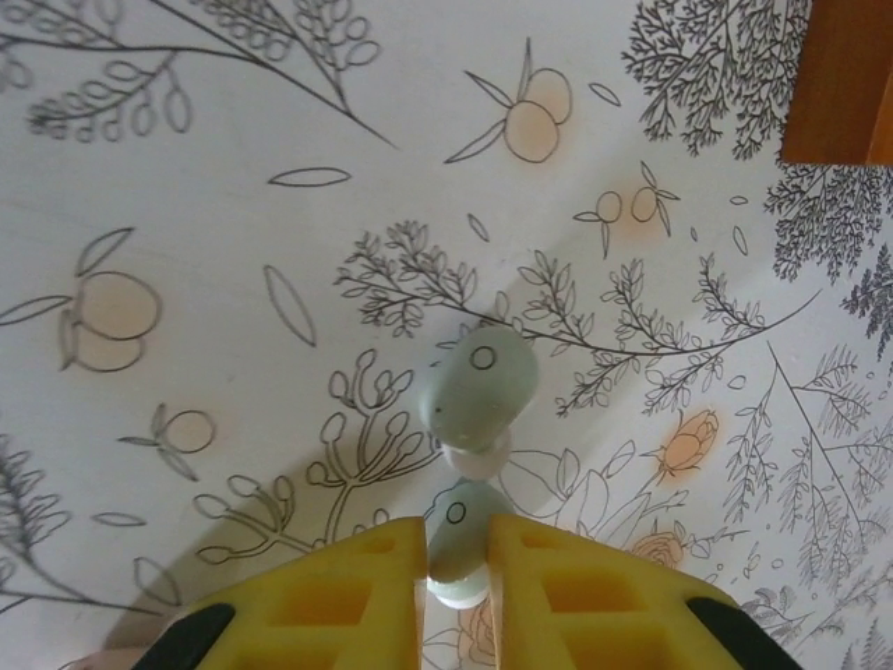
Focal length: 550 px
1. Is a small leftward camera yaw a good way to centre the board at <844, 77>?
Options: no | yes
no
2. Which half of the photo should I crop off to keep the part of the board at <844, 77>, right or left?
Options: left | right
left
